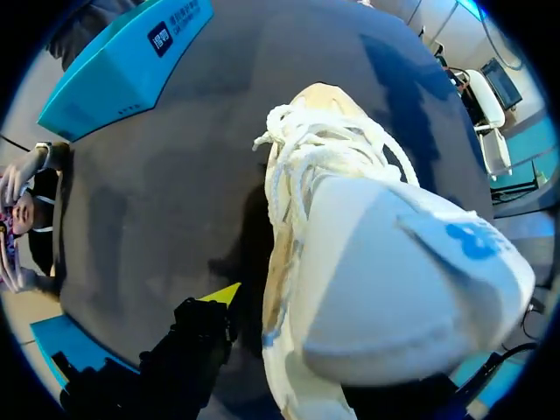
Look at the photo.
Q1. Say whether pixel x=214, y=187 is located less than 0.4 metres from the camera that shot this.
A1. yes

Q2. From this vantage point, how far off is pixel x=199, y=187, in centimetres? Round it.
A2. 18 centimetres, roughly.

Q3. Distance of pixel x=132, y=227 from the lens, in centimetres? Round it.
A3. It's 17 centimetres away.

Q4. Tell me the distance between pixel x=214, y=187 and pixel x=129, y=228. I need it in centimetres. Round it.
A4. Estimated: 13 centimetres.

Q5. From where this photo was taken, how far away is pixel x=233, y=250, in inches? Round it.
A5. Depth: 7 inches.

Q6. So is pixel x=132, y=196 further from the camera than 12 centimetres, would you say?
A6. yes

